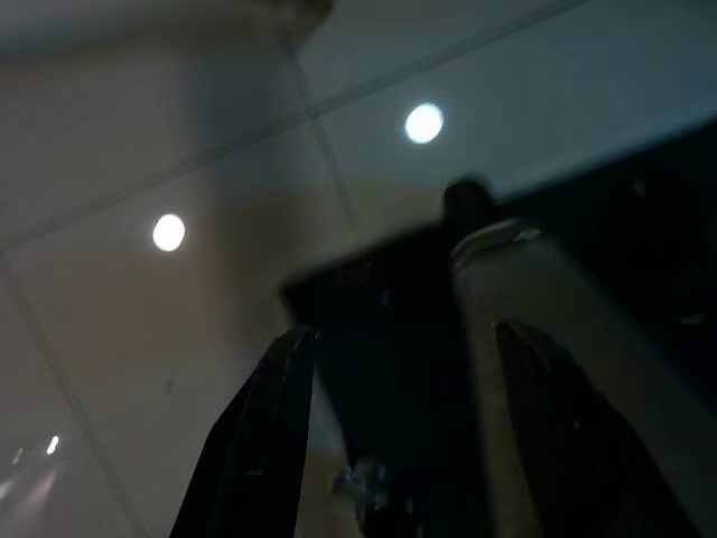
(1) How far is the surface at column 523, row 341 from me, looking through this camera?
(A) 0.145m
(B) 0.067m
(C) 0.098m
Solution: (C)
(2) For this image, determine the depth of the surface at column 304, row 383.
(A) 0.049m
(B) 0.389m
(C) 0.196m
(D) 0.098m
Solution: (D)
(3) Which one is closer up, the surface at column 255, row 156 or the surface at column 101, row 515?
(A) the surface at column 101, row 515
(B) the surface at column 255, row 156
Solution: (B)
(4) Camera distance of the surface at column 352, row 212?
(A) 0.999m
(B) 0.631m
Solution: (B)
(5) Report the depth value at the surface at column 383, row 80.
(A) 0.995m
(B) 2.786m
(C) 0.595m
(D) 1.665m
Solution: (C)
(6) Would the surface at column 175, row 397 be more than 1m from the camera in this shot?
(A) Yes
(B) No
Solution: (B)
